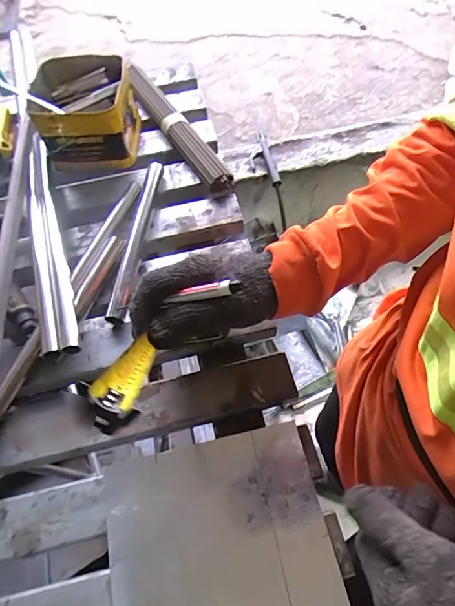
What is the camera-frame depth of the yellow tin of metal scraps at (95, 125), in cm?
55.4
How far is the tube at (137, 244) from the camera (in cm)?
50.1
